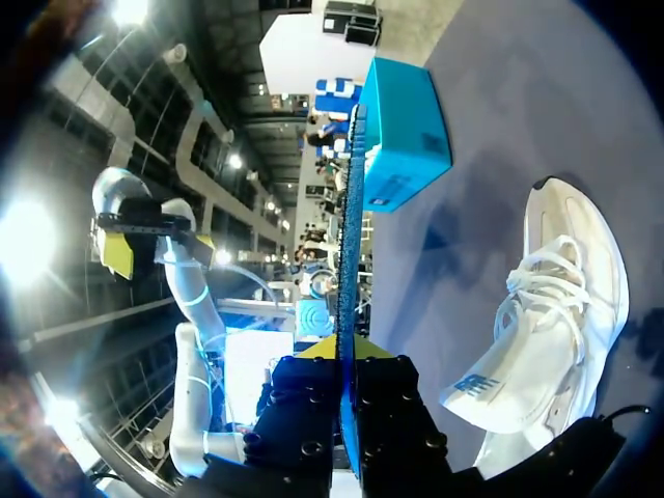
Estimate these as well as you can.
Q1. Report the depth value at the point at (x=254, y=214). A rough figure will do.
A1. 718 cm.

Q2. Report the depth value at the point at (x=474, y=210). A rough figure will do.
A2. 30 cm.

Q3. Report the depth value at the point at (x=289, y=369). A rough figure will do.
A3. 8 cm.

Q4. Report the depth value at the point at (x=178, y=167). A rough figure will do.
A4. 400 cm.

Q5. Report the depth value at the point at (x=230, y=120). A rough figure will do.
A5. 544 cm.

